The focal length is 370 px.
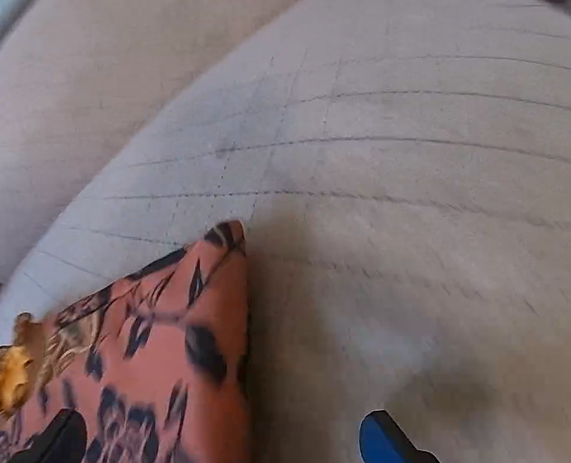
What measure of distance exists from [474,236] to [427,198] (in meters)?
0.032

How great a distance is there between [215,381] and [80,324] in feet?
0.525

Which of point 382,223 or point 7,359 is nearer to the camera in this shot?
point 382,223

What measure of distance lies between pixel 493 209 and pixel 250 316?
0.136 meters

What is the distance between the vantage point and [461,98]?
0.194 meters

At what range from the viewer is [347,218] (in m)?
0.190

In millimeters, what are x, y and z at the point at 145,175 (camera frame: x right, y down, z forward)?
(-134, -59, 336)

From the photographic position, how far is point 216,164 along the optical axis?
10.90 inches

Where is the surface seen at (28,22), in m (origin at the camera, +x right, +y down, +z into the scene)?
(-0.289, -0.285, 0.311)

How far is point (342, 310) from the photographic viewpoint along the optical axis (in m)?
0.165

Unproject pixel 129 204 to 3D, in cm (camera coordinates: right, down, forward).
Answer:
(-14.5, -2.9, 32.1)

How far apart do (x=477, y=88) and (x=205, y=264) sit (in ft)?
0.637

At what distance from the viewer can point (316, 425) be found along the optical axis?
0.140 m

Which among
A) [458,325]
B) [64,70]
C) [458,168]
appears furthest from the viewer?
[64,70]

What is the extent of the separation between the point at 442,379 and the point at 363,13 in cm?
31.6

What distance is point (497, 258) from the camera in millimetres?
141

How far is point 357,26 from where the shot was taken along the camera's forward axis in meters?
0.288

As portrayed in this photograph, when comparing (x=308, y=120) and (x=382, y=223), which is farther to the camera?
(x=308, y=120)

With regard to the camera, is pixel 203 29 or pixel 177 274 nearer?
pixel 177 274

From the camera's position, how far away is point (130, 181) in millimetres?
348

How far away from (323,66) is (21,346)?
0.364m

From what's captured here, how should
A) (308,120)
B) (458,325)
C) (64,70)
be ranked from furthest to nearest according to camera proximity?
(64,70), (308,120), (458,325)

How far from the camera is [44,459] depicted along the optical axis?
61 millimetres
